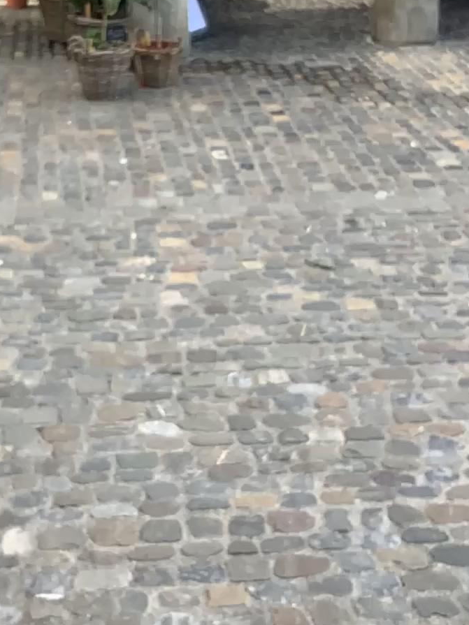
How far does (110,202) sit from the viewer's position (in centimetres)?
468

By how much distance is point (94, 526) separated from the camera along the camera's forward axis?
8.47 ft

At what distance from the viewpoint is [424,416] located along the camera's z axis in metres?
3.09

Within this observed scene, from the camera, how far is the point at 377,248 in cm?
427

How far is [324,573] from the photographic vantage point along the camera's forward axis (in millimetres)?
2449

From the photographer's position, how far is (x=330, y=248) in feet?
13.9

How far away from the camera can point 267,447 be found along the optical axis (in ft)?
9.60

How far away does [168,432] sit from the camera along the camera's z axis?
2.99 m

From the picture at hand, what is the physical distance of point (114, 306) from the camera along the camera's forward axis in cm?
372
